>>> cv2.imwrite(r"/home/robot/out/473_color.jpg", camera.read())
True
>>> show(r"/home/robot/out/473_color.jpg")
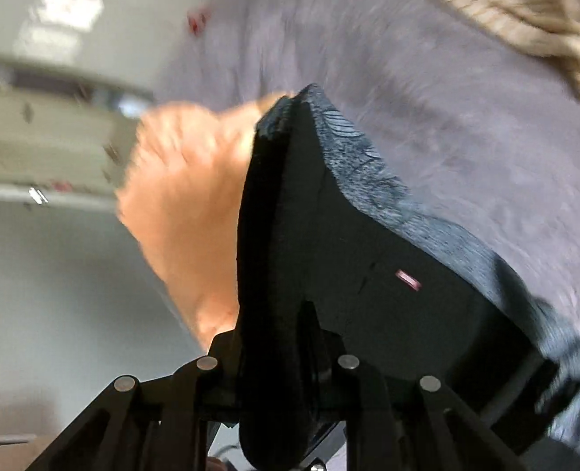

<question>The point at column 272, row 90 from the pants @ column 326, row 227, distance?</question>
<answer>A string stretched from the point at column 272, row 90 to the pants @ column 326, row 227 would measure 279 mm.</answer>
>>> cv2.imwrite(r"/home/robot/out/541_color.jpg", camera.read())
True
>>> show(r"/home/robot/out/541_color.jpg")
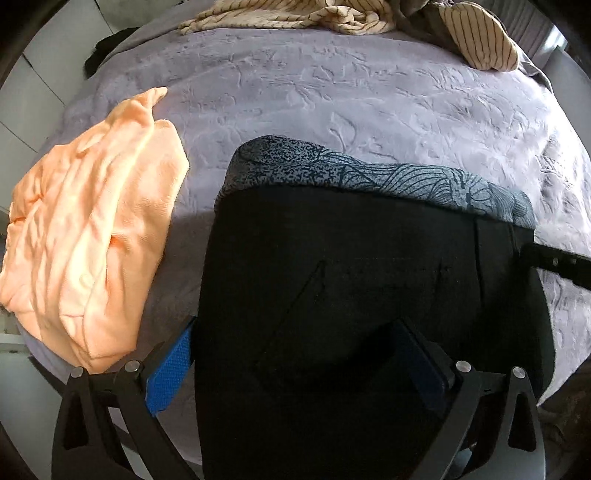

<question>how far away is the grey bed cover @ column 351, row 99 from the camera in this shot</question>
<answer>Along the camera's viewing axis, the grey bed cover @ column 351, row 99 is 200 mm out.</answer>
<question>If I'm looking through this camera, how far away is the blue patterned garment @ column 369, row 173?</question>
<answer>The blue patterned garment @ column 369, row 173 appears at a camera distance of 107 mm.</answer>
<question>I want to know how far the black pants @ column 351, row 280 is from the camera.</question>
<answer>The z-distance from the camera to the black pants @ column 351, row 280 is 103 mm.</answer>
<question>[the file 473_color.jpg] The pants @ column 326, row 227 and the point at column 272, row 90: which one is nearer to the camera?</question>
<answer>Of the pants @ column 326, row 227 and the point at column 272, row 90, the lower depth value goes to the pants @ column 326, row 227.</answer>
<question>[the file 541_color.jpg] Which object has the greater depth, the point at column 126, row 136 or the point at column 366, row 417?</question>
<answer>Of the point at column 126, row 136 and the point at column 366, row 417, the more remote from the camera is the point at column 126, row 136.</answer>
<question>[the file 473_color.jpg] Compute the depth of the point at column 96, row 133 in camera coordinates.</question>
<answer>The depth at the point at column 96, row 133 is 2245 mm.</answer>
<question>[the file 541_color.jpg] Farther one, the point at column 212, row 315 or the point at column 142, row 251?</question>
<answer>Depth comparison of the point at column 212, row 315 and the point at column 142, row 251: the farther is the point at column 142, row 251.</answer>
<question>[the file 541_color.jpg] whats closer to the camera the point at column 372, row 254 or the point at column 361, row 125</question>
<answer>When the point at column 372, row 254 and the point at column 361, row 125 are compared by distance to the camera, the closer is the point at column 372, row 254.</answer>
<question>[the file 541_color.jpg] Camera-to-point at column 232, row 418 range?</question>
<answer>The depth at the point at column 232, row 418 is 84 mm.</answer>
